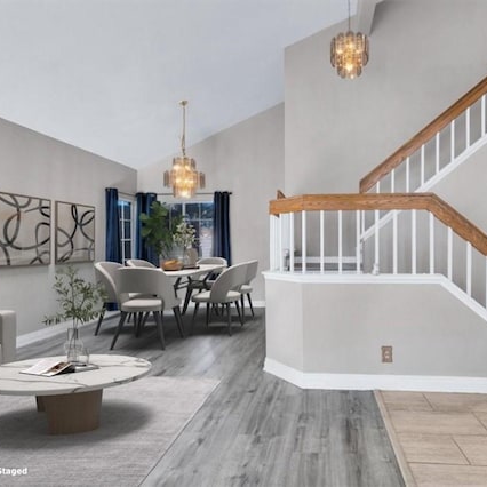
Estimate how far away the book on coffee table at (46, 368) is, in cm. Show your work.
Endpoints: (24, 368), (72, 368)
Real size ≈ 29.9 cm
Size in pixels = 72 - 24 = 48 px
Focal length ≈ 450 px
Distance from the camera = focal length · real size / size in pixels = 450 · 29.9 / 48 = 280.3 cm
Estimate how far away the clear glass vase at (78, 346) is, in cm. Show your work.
Endpoints: (72, 326), (80, 366)
Real size ≈ 26.0 cm
Size in pixels = √((80 - 72)² + (366 - 326)²) = 41 px
Distance from the camera = focal length · real size / size in pixels = 450 · 26.0 / 41 = 285.4 cm
